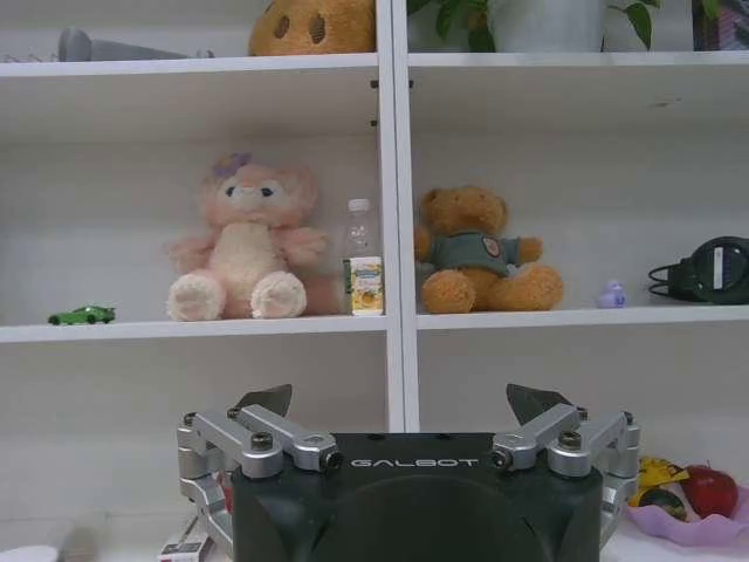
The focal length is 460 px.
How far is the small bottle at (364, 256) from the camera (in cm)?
65.2
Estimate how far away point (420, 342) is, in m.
0.833
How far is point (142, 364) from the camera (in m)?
0.813
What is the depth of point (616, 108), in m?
0.751
